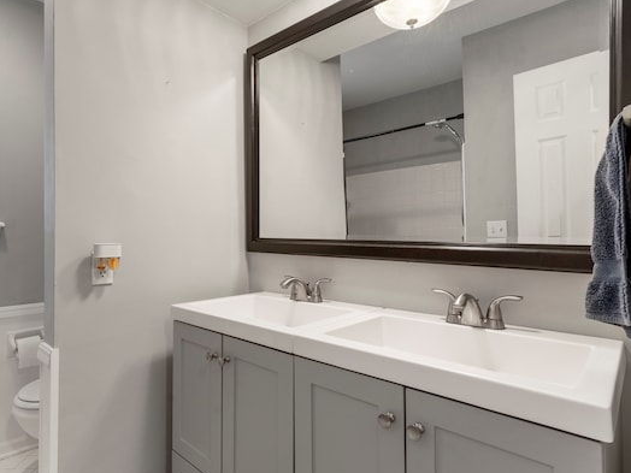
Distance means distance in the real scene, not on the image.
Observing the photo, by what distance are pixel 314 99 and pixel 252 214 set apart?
2.01ft

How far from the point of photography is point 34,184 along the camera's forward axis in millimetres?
2201

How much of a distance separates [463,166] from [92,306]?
1403 mm

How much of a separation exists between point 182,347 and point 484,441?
1.06 m

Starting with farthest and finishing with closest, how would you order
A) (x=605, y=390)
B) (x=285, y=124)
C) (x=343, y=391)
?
(x=285, y=124) > (x=343, y=391) > (x=605, y=390)

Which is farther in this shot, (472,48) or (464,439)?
(472,48)

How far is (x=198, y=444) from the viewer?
4.35 ft

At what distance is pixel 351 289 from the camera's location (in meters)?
1.54

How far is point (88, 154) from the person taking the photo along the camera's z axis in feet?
4.43

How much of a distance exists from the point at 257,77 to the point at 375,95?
2.20ft

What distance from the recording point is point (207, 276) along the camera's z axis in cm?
173

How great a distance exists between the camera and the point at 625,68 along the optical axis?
101 centimetres

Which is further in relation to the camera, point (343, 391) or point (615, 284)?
point (343, 391)

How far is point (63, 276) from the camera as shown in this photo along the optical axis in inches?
50.4

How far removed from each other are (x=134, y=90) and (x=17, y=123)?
1.23 m

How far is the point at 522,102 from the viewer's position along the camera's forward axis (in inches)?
46.6

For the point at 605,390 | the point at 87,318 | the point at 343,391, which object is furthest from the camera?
the point at 87,318

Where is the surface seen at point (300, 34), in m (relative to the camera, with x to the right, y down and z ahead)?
(-0.07, -0.88, 1.67)

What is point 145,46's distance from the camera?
153 centimetres

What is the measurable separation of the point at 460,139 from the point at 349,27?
667mm

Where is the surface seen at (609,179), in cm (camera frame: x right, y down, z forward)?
(53, -10, 73)

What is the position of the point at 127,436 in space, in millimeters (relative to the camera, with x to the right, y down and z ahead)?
(-751, 796, 1437)
